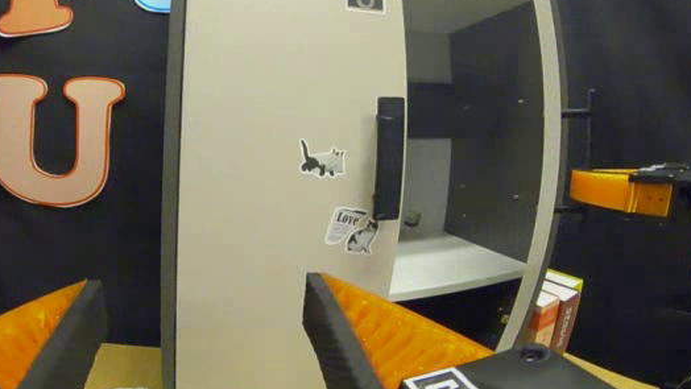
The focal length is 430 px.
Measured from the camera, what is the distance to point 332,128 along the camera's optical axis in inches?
18.53

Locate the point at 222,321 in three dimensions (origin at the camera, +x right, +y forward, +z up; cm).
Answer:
(-13.6, 49.0, -18.3)

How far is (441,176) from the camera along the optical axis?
2.810 ft

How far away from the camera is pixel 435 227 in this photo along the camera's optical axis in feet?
2.896

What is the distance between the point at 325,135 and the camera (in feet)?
1.541

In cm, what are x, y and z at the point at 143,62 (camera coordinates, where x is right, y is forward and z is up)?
(-42.6, 77.7, 31.3)

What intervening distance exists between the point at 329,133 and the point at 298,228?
127 mm

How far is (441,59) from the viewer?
0.804 metres

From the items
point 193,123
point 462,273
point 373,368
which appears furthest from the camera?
point 462,273

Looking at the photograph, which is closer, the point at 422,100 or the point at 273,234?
the point at 273,234

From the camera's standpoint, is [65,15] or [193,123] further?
[65,15]

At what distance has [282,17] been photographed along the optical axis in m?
0.429

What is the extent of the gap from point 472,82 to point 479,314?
1.548 feet

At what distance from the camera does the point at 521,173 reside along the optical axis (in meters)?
0.649

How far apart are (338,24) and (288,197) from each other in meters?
0.231

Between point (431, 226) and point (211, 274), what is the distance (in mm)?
527

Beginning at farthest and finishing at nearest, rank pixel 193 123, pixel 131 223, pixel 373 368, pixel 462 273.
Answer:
pixel 131 223
pixel 462 273
pixel 193 123
pixel 373 368

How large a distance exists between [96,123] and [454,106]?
0.751 meters

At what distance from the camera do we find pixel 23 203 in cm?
76.1

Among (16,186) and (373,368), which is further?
(16,186)

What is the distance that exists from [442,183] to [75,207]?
0.793 m

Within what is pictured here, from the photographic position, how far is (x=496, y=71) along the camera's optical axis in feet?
2.244

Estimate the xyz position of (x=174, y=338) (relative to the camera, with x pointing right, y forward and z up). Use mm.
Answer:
(-194, 483, -219)
